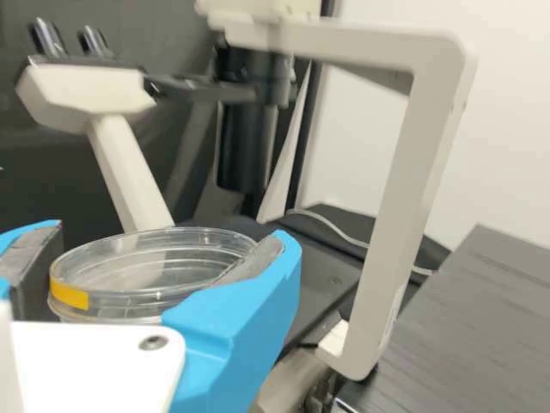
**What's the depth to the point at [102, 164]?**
0.410 m

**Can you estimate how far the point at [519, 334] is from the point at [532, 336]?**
0.012 m

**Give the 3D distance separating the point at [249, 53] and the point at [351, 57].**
0.084 m

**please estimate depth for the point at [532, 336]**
0.363 m

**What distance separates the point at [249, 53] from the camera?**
0.270 m

